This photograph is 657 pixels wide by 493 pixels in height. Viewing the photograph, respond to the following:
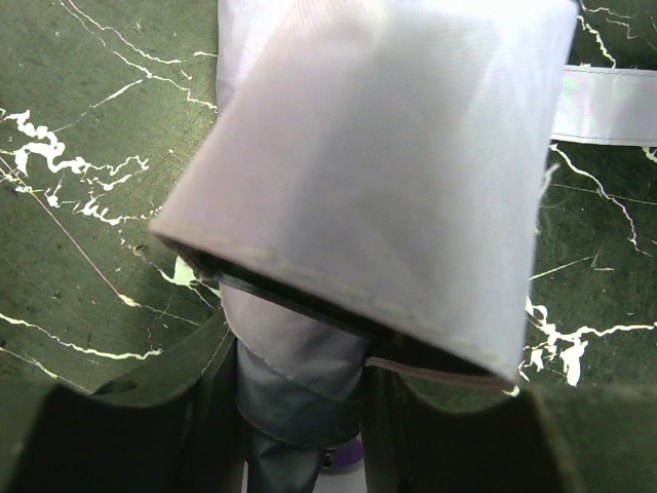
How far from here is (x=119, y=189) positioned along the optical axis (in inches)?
5.49

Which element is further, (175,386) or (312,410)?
(312,410)

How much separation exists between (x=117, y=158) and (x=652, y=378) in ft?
0.755

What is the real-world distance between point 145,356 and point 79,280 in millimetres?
32

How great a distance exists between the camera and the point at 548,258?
0.178 meters

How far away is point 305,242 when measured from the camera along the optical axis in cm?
9.0

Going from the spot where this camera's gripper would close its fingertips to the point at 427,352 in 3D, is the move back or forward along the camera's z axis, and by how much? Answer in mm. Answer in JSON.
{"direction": "back", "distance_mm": 52}

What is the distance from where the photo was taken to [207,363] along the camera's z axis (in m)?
0.086

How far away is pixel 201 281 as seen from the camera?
14.7cm

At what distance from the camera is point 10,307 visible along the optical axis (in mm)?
134

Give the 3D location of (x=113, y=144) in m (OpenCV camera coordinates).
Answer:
(-0.069, -0.033, 0.138)

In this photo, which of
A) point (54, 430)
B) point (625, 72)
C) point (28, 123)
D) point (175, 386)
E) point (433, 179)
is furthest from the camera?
point (625, 72)

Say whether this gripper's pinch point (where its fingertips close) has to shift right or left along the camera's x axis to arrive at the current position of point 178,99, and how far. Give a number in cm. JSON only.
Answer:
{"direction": "left", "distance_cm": 4.0}

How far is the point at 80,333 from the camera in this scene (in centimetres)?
13.9

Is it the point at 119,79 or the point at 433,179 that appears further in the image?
the point at 119,79

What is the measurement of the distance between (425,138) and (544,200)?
0.345ft

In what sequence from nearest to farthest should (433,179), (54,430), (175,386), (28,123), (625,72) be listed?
(54,430)
(175,386)
(433,179)
(28,123)
(625,72)

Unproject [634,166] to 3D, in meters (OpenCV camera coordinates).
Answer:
(0.125, -0.033, 0.185)

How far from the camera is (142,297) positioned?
14.3 centimetres

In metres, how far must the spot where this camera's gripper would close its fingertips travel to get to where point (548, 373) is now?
0.107

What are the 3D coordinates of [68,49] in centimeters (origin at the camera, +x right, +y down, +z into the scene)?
(-8.1, -6.1, 13.4)

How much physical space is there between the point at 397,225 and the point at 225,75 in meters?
0.085

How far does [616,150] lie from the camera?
0.183m

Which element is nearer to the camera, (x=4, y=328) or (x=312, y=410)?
(x=312, y=410)

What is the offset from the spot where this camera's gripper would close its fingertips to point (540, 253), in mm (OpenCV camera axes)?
(92, -16, 28)

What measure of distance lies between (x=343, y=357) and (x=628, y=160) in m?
0.160
